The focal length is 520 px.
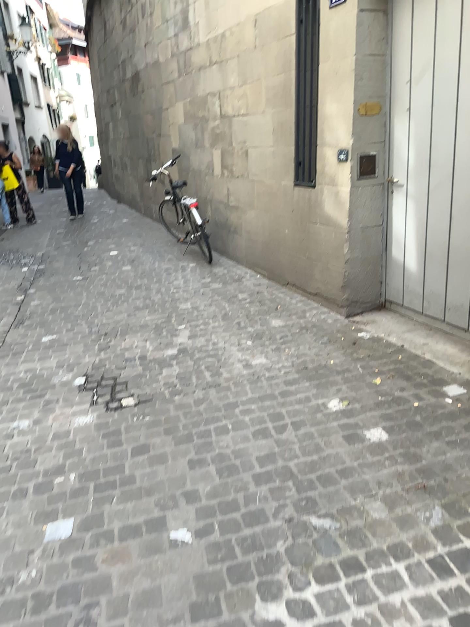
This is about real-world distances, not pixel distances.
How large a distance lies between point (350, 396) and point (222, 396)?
72 cm

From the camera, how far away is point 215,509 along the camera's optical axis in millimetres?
2129

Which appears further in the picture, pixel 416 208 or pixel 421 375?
pixel 416 208

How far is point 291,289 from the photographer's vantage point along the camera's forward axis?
484 cm

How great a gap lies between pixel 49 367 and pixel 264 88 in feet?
9.86

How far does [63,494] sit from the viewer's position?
2.32 meters

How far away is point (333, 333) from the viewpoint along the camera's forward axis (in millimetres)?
3787

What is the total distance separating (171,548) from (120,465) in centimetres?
63

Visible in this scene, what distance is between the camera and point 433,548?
184cm

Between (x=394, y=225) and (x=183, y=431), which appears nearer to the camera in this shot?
(x=183, y=431)

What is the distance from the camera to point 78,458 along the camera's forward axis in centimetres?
258

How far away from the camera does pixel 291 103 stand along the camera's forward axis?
14.2ft

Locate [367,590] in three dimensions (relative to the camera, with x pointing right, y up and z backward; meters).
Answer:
(0.44, -0.93, -1.70)

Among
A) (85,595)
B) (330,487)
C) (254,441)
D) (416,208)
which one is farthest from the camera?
(416,208)

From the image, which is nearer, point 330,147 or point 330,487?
point 330,487

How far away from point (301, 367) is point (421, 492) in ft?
4.22

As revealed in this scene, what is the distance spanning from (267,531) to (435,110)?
8.76 ft

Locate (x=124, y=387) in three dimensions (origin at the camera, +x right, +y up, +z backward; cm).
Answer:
(-68, -50, -325)

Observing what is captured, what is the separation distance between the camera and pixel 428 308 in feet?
12.0

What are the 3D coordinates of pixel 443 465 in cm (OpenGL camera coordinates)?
(91, -69, -226)

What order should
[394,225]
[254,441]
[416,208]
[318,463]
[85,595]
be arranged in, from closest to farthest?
[85,595] → [318,463] → [254,441] → [416,208] → [394,225]

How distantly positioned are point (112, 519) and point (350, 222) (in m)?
2.62

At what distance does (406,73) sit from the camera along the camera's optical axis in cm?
343
